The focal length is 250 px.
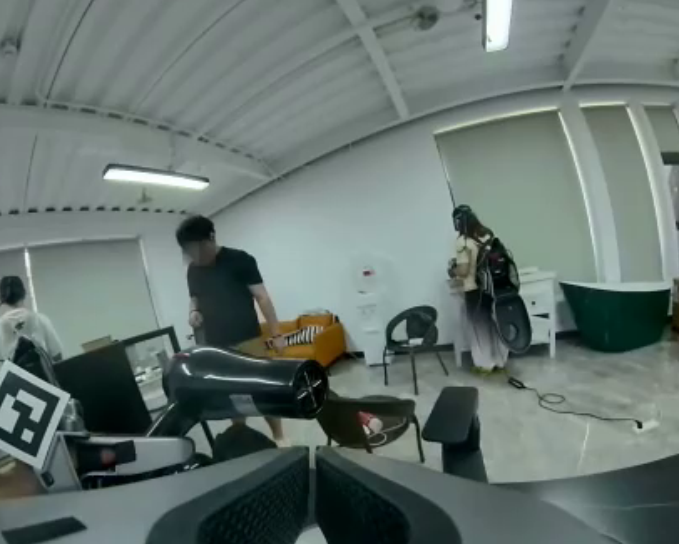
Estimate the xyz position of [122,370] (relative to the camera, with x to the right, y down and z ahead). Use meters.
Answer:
(-1.018, 0.424, 0.887)

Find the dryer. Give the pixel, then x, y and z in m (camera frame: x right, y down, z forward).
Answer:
(238, 379), at (-0.078, 0.081, 0.174)

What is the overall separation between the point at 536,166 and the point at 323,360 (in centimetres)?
314.0

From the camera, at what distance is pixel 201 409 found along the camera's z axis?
0.186 m

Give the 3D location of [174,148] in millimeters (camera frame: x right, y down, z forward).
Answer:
(-1474, -1203, 2025)

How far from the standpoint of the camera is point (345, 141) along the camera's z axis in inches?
111.39

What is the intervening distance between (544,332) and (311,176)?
120.00 inches

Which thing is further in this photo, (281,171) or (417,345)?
(281,171)

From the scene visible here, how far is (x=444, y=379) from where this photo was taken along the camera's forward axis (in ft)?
6.641

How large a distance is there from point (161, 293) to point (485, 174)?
4510 millimetres

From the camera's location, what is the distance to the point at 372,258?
2.958 m

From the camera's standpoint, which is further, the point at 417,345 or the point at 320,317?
the point at 320,317

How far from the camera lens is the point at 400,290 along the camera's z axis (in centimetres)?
285.0

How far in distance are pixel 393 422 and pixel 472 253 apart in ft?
4.618

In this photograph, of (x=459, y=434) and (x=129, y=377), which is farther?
(x=129, y=377)

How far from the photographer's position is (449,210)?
2.647 metres

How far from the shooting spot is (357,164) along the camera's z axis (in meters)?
2.979

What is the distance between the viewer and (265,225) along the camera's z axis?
3.469m
